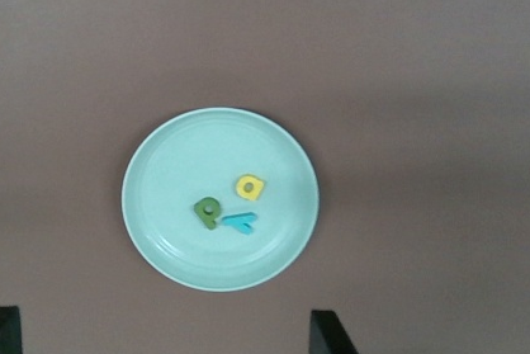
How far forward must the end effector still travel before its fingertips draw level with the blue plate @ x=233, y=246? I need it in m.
0.36
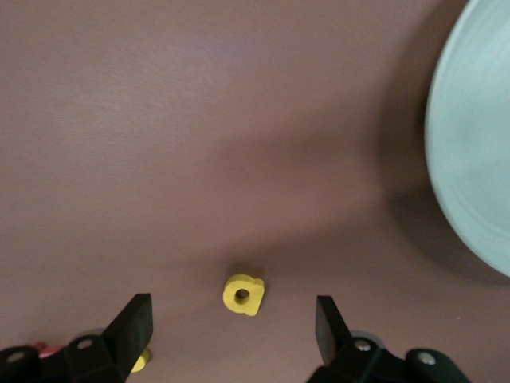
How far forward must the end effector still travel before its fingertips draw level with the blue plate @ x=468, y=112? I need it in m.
0.02
